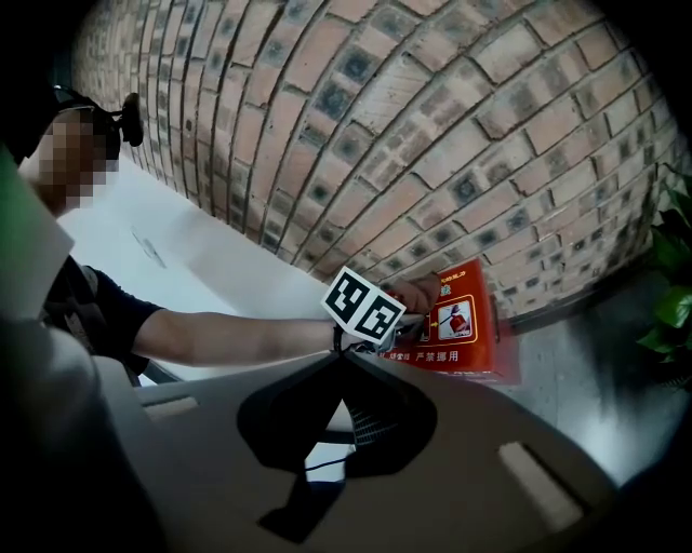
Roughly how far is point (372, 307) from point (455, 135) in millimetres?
264

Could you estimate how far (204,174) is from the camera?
0.30m

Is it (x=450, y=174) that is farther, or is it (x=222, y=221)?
(x=222, y=221)

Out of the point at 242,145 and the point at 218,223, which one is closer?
the point at 242,145

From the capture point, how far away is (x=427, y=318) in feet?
0.97

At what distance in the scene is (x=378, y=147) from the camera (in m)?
0.21

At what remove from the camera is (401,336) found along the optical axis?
26.5 centimetres

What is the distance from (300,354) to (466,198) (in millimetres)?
365

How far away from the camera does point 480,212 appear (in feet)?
0.77

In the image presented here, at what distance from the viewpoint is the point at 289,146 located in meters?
0.23

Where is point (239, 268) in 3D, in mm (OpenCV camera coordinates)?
(-329, -13, 460)

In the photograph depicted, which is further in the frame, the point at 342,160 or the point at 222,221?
the point at 222,221

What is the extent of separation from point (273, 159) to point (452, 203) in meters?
0.34

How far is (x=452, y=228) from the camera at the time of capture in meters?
0.28

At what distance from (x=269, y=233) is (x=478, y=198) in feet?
1.59

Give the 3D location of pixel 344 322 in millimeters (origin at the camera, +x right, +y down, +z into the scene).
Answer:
(0, 60, 190)

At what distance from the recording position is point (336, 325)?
21.8 cm
